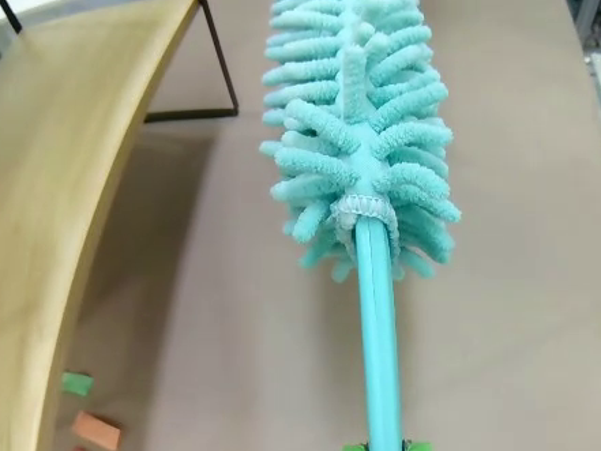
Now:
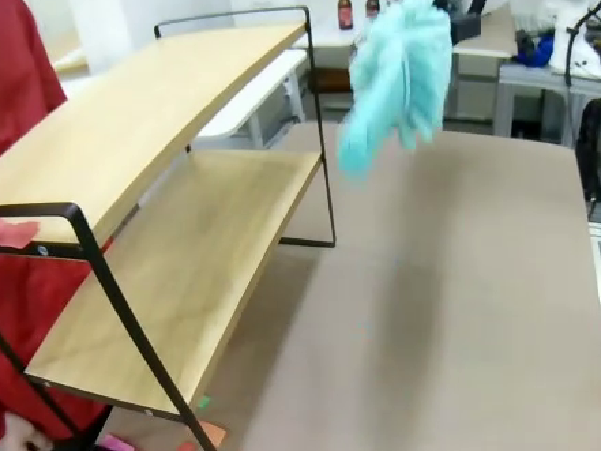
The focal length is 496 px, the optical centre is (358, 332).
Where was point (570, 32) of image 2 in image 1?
out of view
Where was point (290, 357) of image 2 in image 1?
[191, 300]
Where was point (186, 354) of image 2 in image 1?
[11, 404]
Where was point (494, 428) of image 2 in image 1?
[487, 386]
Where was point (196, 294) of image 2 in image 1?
[13, 283]
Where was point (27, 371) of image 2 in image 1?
out of view
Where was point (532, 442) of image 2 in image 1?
[540, 402]
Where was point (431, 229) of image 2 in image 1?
hidden
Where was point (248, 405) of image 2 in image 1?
[144, 383]
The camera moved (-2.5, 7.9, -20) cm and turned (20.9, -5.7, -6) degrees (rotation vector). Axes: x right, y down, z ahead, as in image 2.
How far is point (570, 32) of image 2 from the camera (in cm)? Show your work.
Match in image 1: out of view, so can't triangulate
Estimated depth ≈ 153.4 cm
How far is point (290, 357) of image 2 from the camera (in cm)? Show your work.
Match in image 1: (191, 300)
Lens distortion: too large to triangulate
Estimated depth ≈ 61.0 cm
